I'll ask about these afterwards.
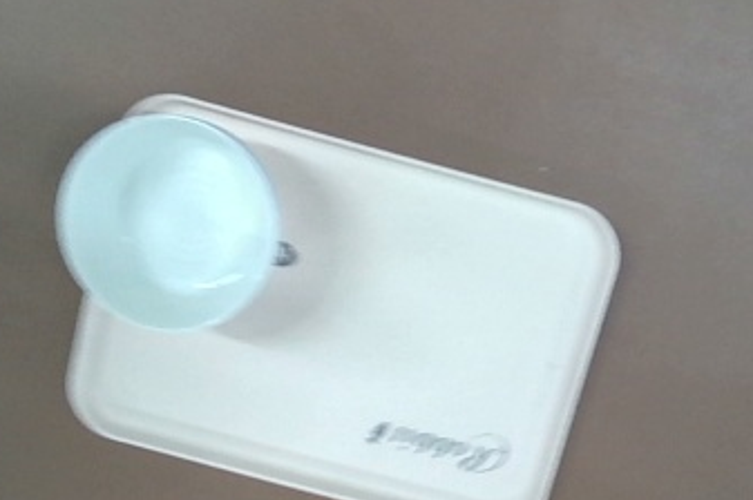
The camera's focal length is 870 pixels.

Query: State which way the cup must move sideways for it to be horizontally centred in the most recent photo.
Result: right
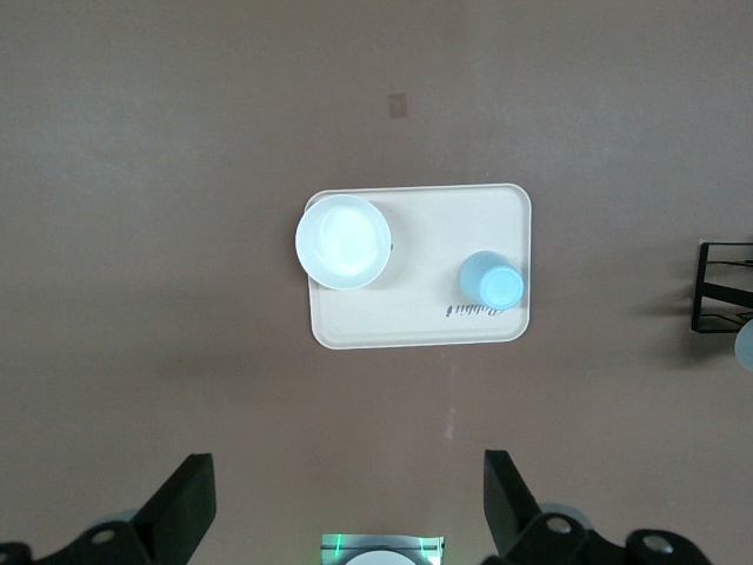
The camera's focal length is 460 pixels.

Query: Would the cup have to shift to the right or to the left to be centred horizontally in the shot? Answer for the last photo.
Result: left
